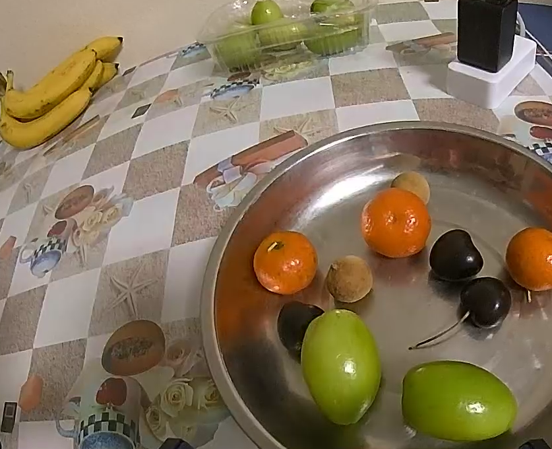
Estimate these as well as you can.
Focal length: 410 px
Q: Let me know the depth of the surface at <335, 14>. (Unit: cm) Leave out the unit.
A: 35.9
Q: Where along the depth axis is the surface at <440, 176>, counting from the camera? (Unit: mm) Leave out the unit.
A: 255
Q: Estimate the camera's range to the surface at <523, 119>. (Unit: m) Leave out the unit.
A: 0.284
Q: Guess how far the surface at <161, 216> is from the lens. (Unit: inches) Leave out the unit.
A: 12.4
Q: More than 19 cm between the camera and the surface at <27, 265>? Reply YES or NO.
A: YES
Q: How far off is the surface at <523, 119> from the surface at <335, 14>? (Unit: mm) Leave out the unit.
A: 200
